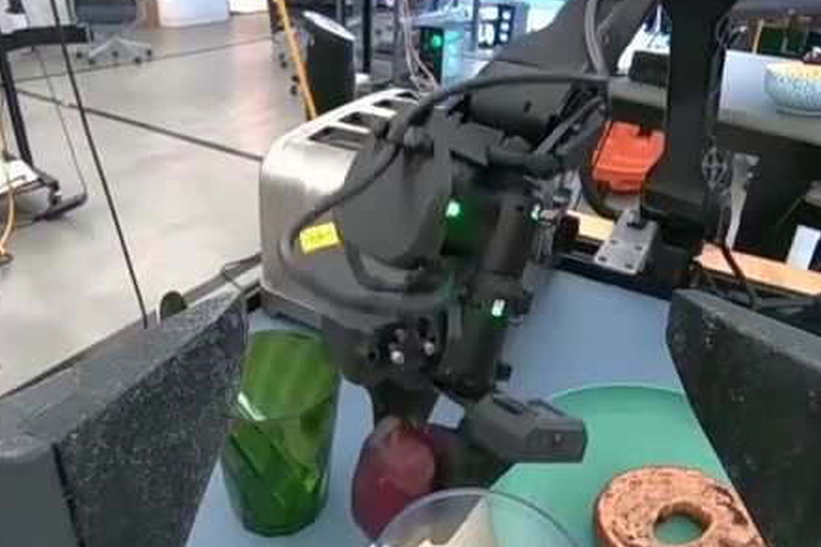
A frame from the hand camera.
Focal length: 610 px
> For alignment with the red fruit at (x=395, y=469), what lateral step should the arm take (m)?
0.019 m left.
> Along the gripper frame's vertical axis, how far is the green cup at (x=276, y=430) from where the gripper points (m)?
0.186 m down.
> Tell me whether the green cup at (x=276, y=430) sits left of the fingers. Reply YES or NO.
YES.
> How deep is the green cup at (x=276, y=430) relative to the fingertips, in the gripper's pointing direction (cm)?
20.1 cm.
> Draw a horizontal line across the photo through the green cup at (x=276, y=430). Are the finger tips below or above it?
Above.
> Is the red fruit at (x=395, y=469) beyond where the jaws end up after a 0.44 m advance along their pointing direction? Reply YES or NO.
NO.
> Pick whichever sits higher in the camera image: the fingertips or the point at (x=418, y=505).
The fingertips.
